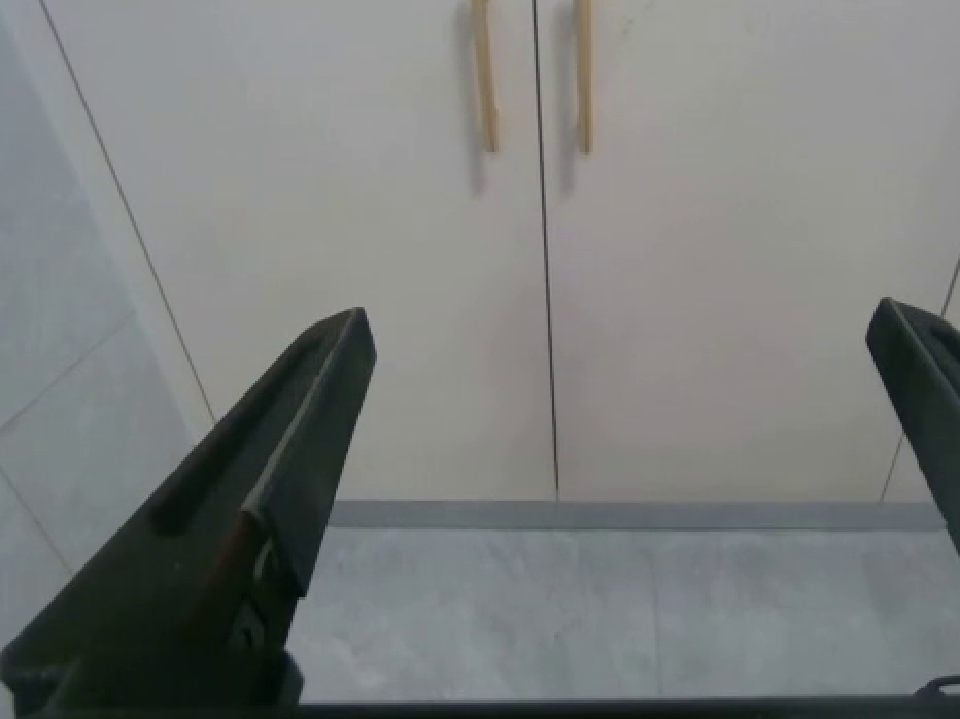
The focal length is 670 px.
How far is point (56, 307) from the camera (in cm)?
59.9
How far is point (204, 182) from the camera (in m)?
0.62
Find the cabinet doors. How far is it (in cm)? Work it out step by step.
Position in the image: (536, 225)
Endpoints: (145, 245), (541, 228)
Size in the image = sqrt((541 - 145)^2 + (245 - 228)^2) = 396 px
Physical size ≈ 39.1 cm
Distance from the camera = focal length * physical size / size in the image = 670 * 39.1 / 396 = 66.2 cm
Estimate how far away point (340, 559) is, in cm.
95.2
